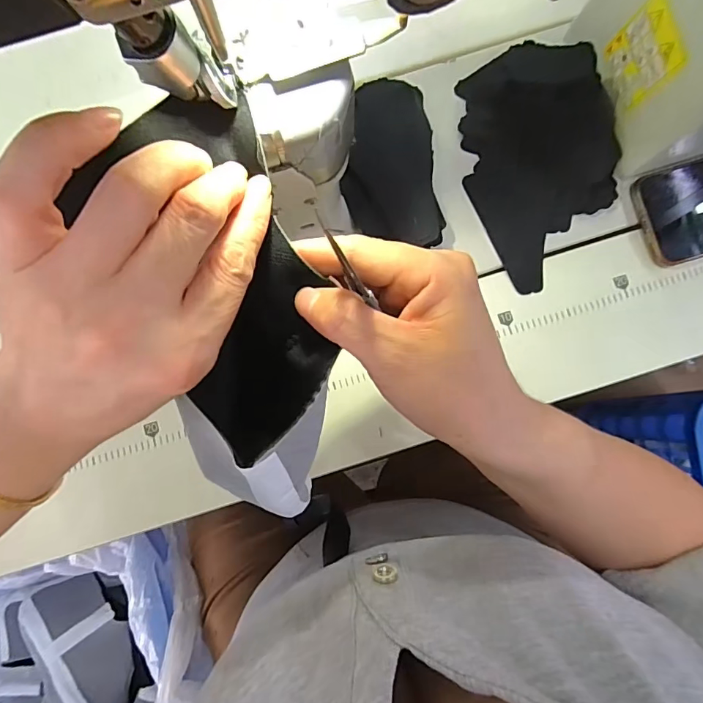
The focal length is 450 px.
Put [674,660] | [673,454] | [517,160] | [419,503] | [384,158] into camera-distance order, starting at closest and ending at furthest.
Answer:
[674,660] < [384,158] < [517,160] < [419,503] < [673,454]

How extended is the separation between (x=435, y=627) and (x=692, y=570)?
0.530 ft

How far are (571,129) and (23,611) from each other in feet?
2.79

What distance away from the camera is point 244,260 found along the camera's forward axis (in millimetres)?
174

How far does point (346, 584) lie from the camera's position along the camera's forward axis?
0.733 ft

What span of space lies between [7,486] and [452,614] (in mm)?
196

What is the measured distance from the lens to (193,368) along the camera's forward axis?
16.0 cm

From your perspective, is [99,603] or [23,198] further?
[99,603]

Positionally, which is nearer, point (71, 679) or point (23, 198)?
point (23, 198)

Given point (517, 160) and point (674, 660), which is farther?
point (517, 160)

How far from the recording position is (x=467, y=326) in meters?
0.19

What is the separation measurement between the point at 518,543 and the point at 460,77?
35.5 cm

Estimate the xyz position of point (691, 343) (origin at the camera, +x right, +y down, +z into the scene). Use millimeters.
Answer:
(271, -7, 362)

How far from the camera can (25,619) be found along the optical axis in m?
0.61

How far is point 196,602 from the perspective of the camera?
491 millimetres

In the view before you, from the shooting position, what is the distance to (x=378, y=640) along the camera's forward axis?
7.30 inches

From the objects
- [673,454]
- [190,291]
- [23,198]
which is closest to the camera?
[23,198]

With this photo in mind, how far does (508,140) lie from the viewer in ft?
1.20

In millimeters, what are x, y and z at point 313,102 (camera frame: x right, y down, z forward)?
(-17, -109, 199)

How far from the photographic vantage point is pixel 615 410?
72.2 centimetres

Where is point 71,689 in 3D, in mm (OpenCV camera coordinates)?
(-378, 456, 611)

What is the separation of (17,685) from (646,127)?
3.708 feet

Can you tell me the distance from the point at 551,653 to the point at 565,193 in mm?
324
